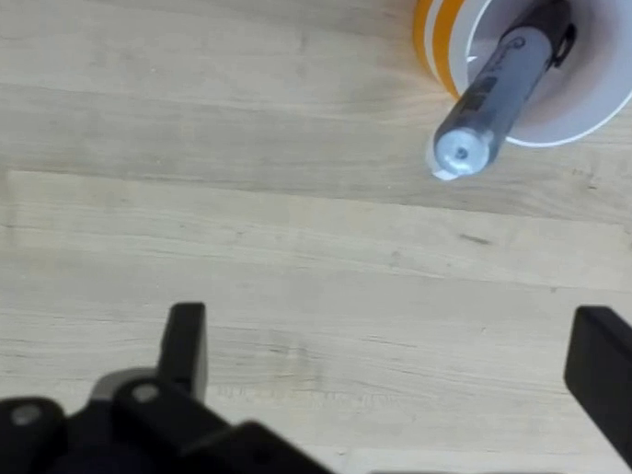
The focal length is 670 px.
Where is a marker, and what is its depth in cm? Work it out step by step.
Location: (491, 96)
Endpoints: (479, 72), (528, 106)
Size in the image = sqrt((528 - 479)^2 + (106 - 72)^2) = 60 px
True size: about 2.1 cm
Depth = focal length * true size / size in the image = 670 * 2.1 / 60 = 23.4 cm
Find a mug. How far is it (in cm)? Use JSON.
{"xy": [605, 96], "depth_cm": 26.9}
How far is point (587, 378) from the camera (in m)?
0.152
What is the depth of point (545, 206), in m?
0.371
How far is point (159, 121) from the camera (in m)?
0.331
